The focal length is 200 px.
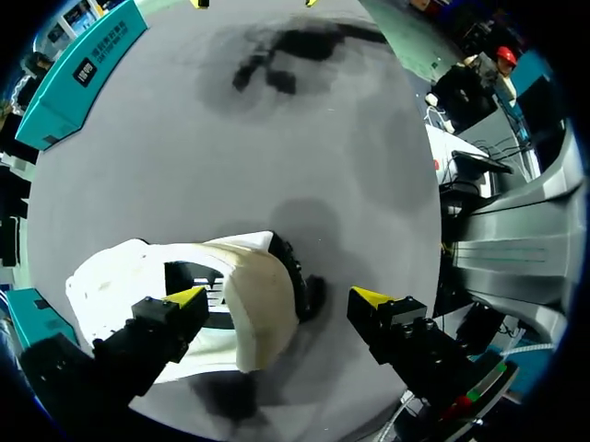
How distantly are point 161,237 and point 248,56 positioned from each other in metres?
0.273

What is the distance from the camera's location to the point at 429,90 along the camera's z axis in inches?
43.58

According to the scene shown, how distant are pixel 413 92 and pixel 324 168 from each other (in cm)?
23.2

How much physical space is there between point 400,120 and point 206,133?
0.824ft

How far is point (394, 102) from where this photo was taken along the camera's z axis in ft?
0.698

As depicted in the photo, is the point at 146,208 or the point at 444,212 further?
the point at 444,212

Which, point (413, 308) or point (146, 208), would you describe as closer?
point (413, 308)

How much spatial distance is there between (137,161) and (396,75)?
1.348ft

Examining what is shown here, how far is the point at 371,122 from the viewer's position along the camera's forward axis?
0.675 feet

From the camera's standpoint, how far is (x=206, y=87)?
199mm

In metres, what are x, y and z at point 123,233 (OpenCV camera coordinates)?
(-0.201, 0.016, 0.175)

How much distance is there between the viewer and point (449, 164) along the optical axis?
0.442m

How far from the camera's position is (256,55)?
0.208 meters

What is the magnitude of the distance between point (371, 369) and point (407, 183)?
23.8cm

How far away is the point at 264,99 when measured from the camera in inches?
7.89

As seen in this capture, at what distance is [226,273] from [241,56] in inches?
11.63

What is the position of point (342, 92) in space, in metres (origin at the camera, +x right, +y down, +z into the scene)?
(0.072, -0.167, 0.208)

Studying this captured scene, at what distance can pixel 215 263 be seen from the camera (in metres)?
0.099

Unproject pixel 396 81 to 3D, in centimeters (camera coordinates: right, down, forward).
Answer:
(17.8, -22.6, 21.9)

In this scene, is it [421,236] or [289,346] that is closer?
[289,346]

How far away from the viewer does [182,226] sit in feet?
0.596

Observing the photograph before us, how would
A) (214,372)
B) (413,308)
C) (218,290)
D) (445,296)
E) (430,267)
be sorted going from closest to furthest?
(413,308) → (218,290) → (214,372) → (430,267) → (445,296)

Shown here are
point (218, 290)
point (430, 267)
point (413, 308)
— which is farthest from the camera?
point (430, 267)
